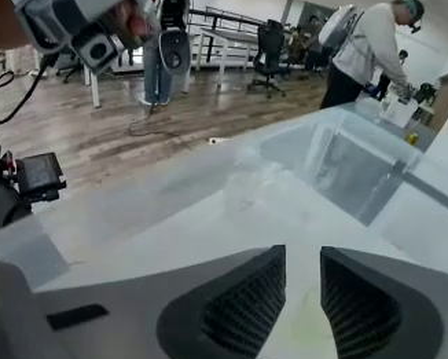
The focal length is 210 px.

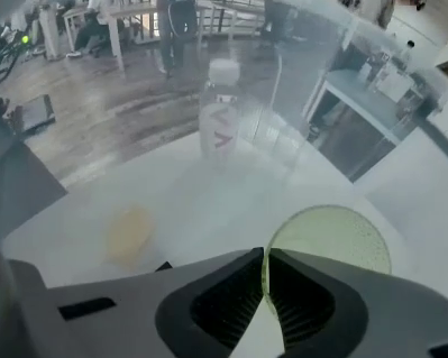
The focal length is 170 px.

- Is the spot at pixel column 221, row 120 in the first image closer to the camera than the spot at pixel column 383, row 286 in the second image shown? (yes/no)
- no
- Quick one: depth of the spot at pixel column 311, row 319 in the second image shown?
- ~6 centimetres
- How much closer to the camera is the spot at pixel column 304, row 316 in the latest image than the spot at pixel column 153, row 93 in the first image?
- 214 centimetres
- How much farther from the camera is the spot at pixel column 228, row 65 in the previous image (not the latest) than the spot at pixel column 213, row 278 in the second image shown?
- 363 centimetres
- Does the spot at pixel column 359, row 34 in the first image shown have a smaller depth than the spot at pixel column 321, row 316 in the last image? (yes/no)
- no
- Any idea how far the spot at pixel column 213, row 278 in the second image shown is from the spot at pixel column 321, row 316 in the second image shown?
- ~6 centimetres
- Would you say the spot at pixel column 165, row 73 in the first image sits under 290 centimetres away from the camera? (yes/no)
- yes
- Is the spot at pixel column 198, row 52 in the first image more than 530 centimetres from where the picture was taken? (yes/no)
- no
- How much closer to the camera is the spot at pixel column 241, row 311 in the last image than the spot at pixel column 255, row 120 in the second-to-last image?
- 230 centimetres
